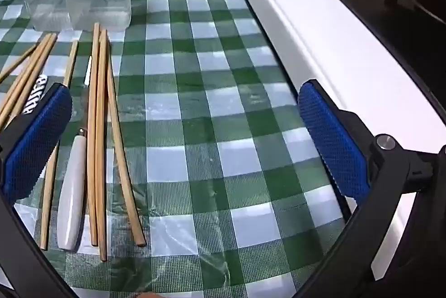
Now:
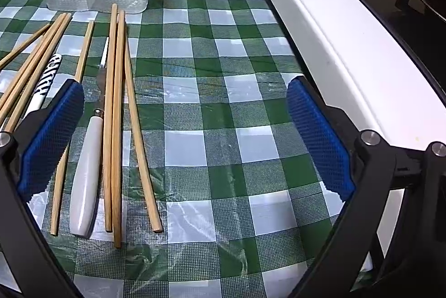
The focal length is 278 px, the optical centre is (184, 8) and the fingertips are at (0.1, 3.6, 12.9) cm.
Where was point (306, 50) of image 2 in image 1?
[288, 59]
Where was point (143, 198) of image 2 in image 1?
[127, 213]
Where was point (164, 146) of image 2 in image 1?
[146, 162]
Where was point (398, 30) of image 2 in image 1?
[383, 32]
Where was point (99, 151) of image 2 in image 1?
[83, 168]
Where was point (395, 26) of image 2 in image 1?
[380, 28]
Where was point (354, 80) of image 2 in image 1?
[334, 88]
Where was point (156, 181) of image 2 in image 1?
[139, 196]
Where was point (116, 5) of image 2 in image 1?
[98, 23]
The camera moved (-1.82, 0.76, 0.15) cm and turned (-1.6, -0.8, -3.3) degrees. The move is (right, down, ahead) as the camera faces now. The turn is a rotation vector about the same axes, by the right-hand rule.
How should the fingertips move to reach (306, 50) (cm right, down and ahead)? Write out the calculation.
In image 1: (288, 59)
Lens distortion: too large to triangulate
Estimated depth ≈ 25.1 cm
Right of the camera ≈ 11.9 cm
Down from the camera ≈ 4.1 cm
From the fingertips = (right, down, depth) - fingertips = (11.9, 4.1, 25.1) - (0.1, 3.6, 12.9) = (11.8, 0.5, 12.2) cm
If I closed now, would that point be between the fingertips? no
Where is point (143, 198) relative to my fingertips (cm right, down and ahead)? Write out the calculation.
In image 1: (127, 213)
Lens distortion: too large to triangulate
Estimated depth ≈ 15.5 cm
Right of the camera ≈ -2.8 cm
Down from the camera ≈ 12.9 cm
From the fingertips = (right, down, depth) - fingertips = (-2.8, 12.9, 15.5) - (0.1, 3.6, 12.9) = (-2.9, 9.3, 2.6) cm
If I closed now, would that point be between the fingertips? no
